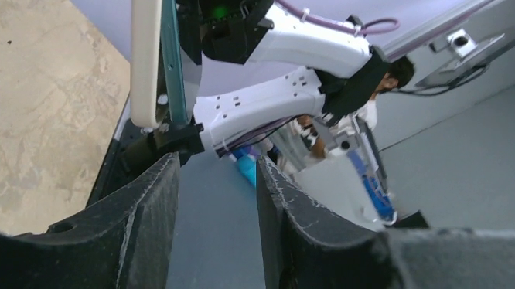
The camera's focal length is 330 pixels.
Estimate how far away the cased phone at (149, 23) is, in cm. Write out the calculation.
True span ≈ 1.1 cm
Endpoints: (132, 23), (160, 23)
Span in the image = 160 − 132 = 28 px
Distance = focal length × true span / span in the image = 330 × 1.1 / 28 = 13.0 cm
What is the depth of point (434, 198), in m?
2.666
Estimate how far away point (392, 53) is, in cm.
75.0
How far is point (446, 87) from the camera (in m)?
0.640
